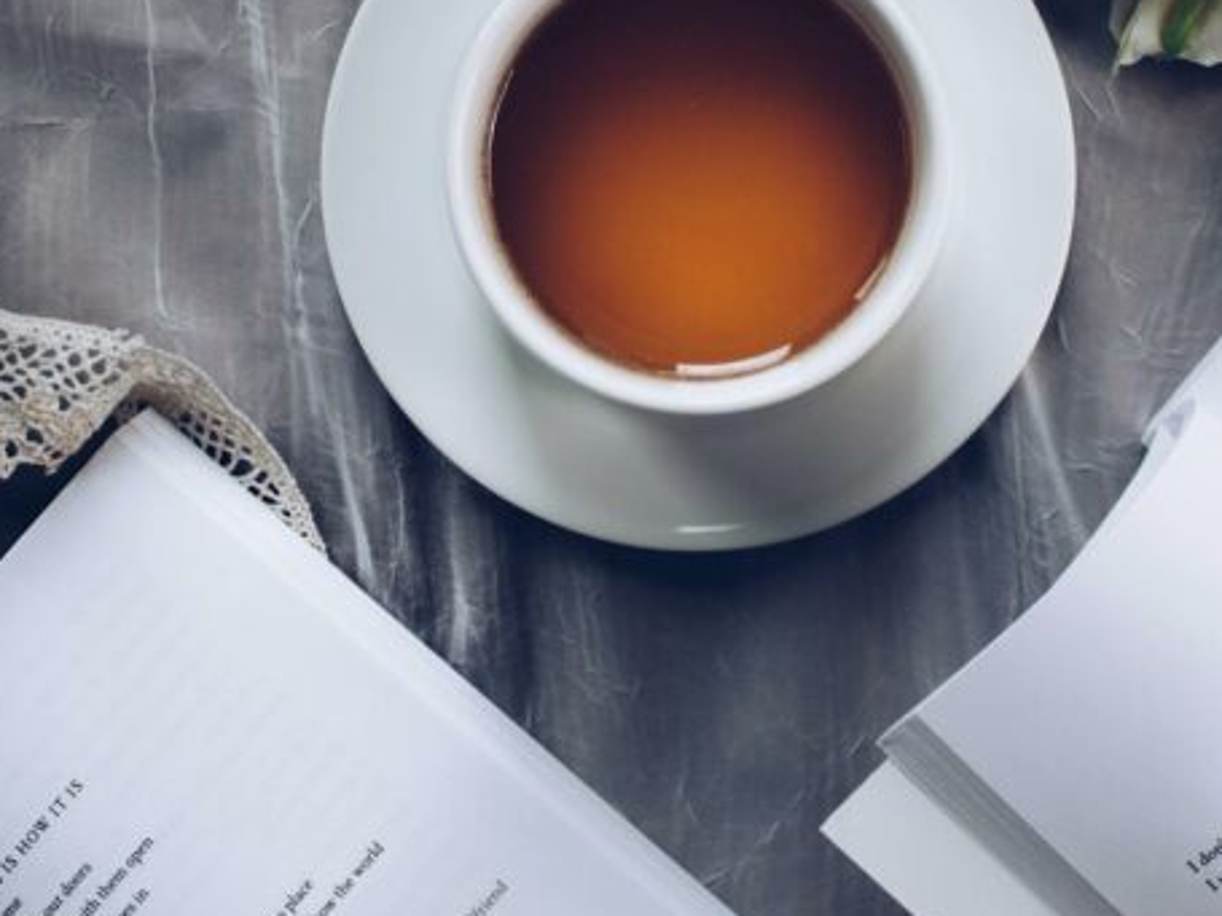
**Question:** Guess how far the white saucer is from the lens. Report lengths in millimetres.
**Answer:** 434 millimeters

